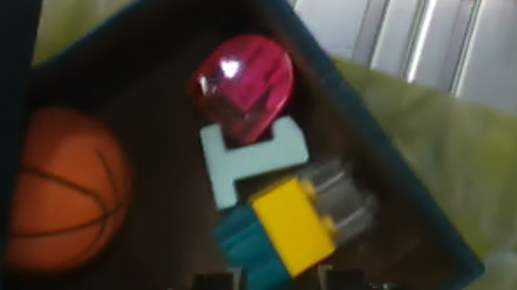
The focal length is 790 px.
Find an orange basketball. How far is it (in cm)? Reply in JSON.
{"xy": [72, 183], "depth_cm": 26.3}
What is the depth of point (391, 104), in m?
0.341
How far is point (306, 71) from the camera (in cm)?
31.4
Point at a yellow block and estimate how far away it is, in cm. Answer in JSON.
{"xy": [299, 234], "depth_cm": 29.3}
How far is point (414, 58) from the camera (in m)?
0.347
